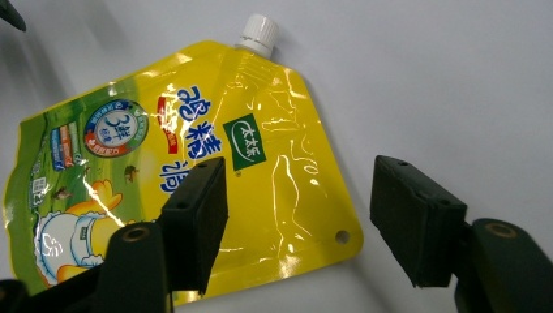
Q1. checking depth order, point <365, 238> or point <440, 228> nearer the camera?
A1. point <440, 228>

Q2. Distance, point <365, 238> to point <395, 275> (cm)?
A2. about 2.1 cm

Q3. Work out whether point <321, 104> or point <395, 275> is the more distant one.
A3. point <321, 104>

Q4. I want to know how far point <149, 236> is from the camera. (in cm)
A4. about 6.2 cm

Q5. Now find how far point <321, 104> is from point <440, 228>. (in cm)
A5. about 11.1 cm

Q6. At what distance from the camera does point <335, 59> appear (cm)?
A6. about 17.1 cm

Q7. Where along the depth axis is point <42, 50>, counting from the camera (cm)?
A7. about 24.9 cm

